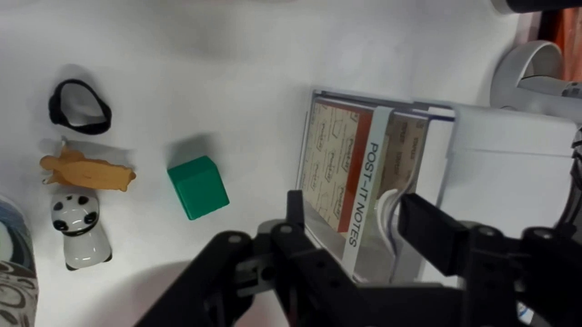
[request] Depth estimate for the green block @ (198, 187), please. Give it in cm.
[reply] 22.1 cm
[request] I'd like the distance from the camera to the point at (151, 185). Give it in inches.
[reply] 9.2 in
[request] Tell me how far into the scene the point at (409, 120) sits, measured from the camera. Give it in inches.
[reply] 6.6 in
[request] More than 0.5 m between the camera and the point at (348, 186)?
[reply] no
